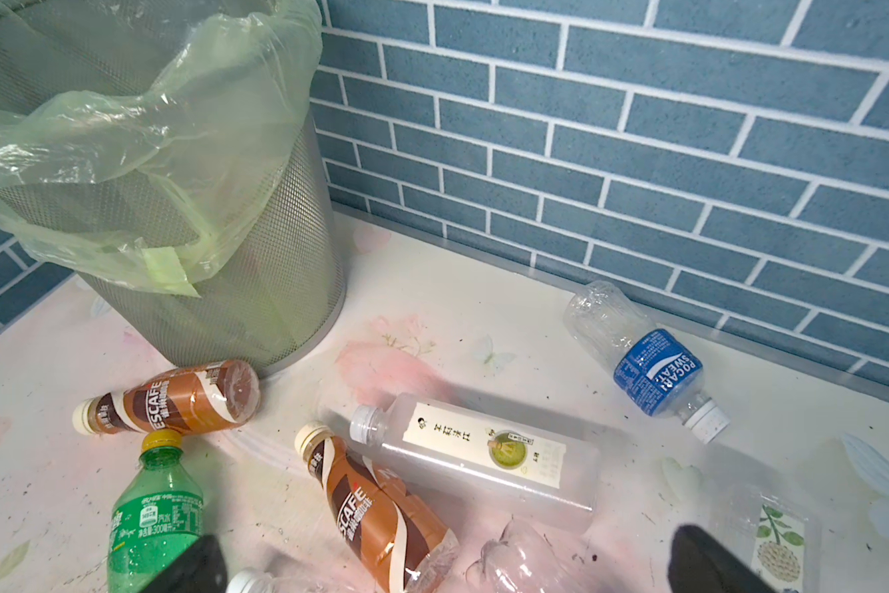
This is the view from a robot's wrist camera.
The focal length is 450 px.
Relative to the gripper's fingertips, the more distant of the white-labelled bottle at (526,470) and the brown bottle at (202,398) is the brown bottle.
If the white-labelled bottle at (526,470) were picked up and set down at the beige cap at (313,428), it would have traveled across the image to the left.
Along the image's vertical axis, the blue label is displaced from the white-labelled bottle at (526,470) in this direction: up.
